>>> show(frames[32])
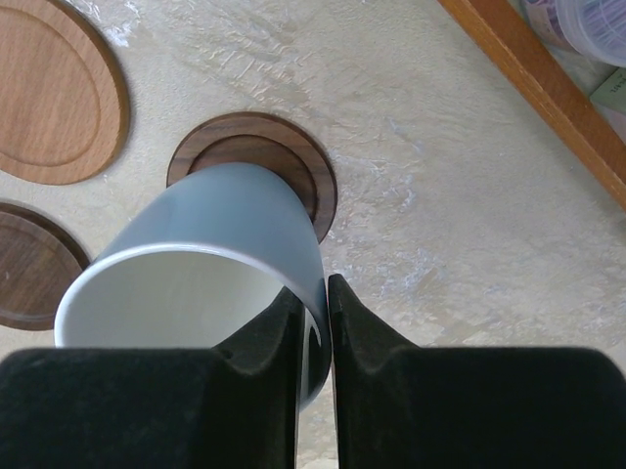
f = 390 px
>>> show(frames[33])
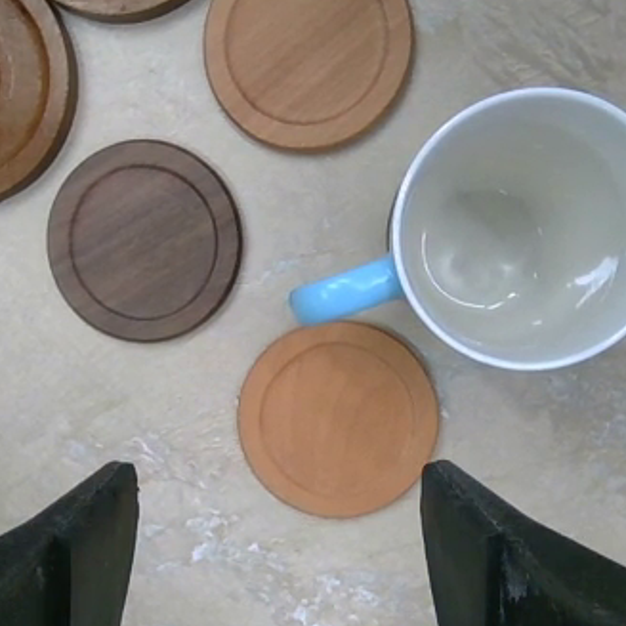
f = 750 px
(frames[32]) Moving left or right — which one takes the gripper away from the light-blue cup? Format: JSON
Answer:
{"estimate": "right"}
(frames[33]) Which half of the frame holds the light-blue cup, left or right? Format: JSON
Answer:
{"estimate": "right"}
